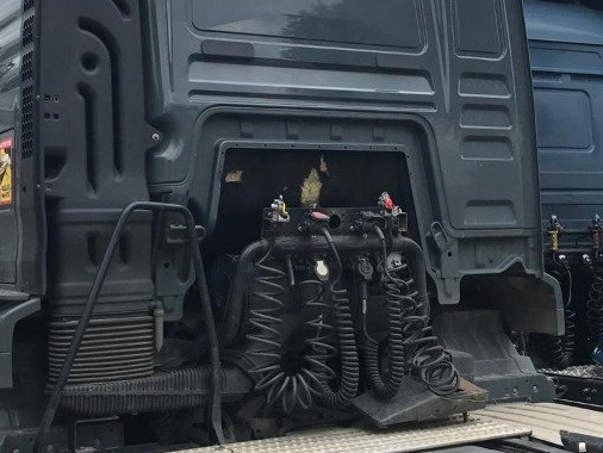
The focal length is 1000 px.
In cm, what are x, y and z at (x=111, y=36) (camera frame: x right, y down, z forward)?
(-65, -65, 340)

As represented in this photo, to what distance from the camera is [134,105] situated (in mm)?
3403

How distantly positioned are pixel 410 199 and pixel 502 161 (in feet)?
1.64

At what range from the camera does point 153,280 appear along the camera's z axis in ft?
11.2

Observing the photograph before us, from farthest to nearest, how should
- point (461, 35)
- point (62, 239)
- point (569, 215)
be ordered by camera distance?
point (569, 215) > point (461, 35) > point (62, 239)

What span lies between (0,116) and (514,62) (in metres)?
2.13

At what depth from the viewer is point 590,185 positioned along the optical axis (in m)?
5.98

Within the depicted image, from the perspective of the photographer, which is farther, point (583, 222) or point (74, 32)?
point (583, 222)

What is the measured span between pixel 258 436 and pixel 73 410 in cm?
71

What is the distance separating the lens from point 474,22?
4.19 meters

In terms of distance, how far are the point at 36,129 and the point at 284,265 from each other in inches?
38.6

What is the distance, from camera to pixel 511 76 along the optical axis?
167 inches

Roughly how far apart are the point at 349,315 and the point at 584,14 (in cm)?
368

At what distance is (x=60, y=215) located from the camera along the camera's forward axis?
327 centimetres

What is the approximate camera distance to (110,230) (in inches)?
131

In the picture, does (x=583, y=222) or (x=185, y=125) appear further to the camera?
(x=583, y=222)

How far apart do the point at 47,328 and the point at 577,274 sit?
3.44 m

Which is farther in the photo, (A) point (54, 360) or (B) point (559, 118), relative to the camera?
(B) point (559, 118)

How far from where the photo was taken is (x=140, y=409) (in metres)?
3.34

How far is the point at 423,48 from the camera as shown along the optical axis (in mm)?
3992

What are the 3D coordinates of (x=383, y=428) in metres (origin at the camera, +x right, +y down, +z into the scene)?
(0.29, 0.71, 3.55)

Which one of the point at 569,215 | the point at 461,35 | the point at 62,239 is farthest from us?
the point at 569,215

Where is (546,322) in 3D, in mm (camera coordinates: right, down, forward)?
(1052, 410, 4334)
